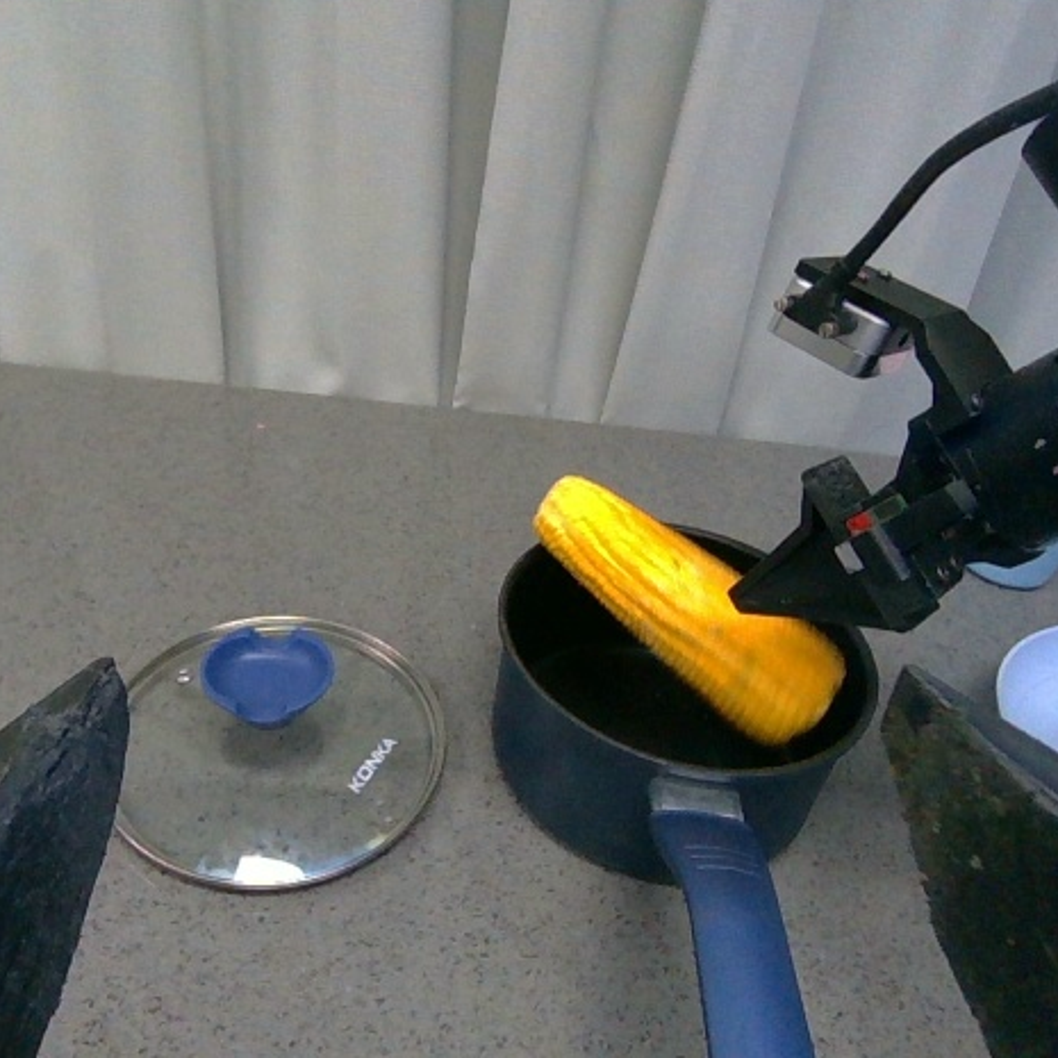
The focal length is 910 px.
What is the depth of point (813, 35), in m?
0.58
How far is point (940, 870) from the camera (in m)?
0.09
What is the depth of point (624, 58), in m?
0.61
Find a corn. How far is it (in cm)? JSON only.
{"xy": [767, 672], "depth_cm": 38.1}
